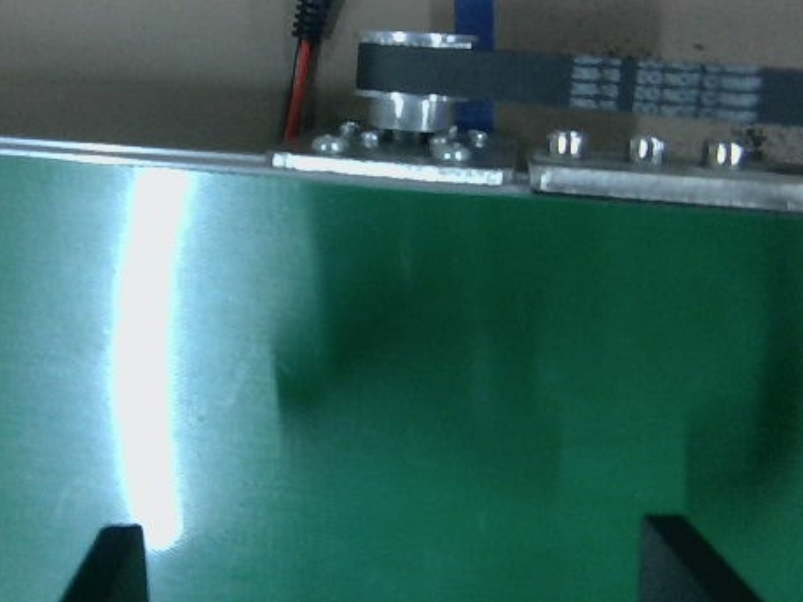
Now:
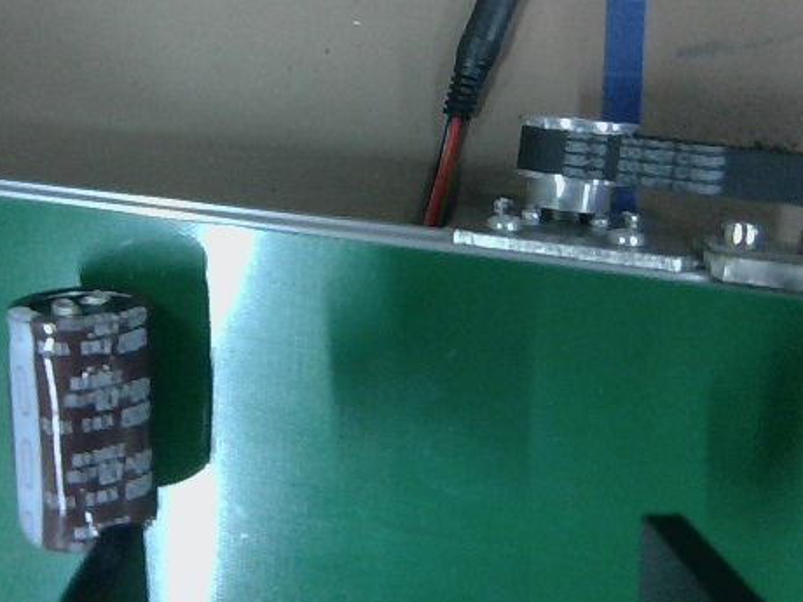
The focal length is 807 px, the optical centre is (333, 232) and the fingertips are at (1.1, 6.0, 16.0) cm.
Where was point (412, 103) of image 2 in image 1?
[262, 27]
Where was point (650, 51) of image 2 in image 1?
out of view
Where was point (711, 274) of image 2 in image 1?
[530, 186]
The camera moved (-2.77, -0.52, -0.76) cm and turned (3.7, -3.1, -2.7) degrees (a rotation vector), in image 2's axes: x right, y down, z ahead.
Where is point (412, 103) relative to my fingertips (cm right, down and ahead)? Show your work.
In image 1: (262, 27)
Lens distortion: small
Without the rotation = (262, 27) rotated by (-3.7, 3.1, 2.7) degrees = (315, 80)
Disparity in x = 315 - 412 = -97 px
Pixels from centre = 315 - 333 = -18 px
Depth = (focal length * move right - pixels from centre * move ahead) / disparity = (807 * (-2.77) - (-18) * (-0.76)) / (-97) = (-2235.39 - 13.68) / (-97) = -2249.07 / (-97) = 23.2 cm
Right of the camera = (x - centre x) * depth / focal length = (412 - 333) * 23.2 / 807 = 2.3 cm
Down from the camera = (y - centre y) * depth / focal length = (103 - 232) * 23.2 / 807 = -3.7 cm
Offset = (right, down, depth) - fingertips = (2.3, -3.7, 23.2) - (1.1, 6.0, 16.0) = (1.2, -9.7, 7.2) cm
Would the fingertips close on that exact spot? no
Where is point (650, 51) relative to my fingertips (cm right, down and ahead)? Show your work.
In image 1: out of view, so can't triangulate
Depth by eye: about 21.6 cm
Right of the camera = (x - centre x) * depth / focal length = (650 - 333) * 21.6 / 807 = 8.5 cm
Down from the camera = (y - centre y) * depth / focal length = (51 - 232) * 21.6 / 807 = -4.8 cm
Offset = (right, down, depth) - fingertips = (8.5, -4.8, 21.6) - (1.1, 6.0, 16.0) = (7.4, -10.8, 5.6) cm
Would the fingertips close on that exact spot? no
